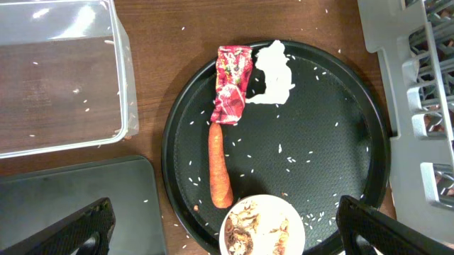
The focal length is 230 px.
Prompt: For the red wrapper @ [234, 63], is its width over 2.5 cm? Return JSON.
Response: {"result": true}

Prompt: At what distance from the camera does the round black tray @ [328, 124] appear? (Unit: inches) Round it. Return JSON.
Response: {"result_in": 15}

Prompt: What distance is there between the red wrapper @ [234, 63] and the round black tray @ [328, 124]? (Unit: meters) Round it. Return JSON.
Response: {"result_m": 0.19}

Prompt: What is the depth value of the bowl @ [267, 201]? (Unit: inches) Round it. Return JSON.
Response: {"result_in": 14}

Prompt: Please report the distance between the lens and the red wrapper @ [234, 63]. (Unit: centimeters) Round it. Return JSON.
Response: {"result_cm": 35}

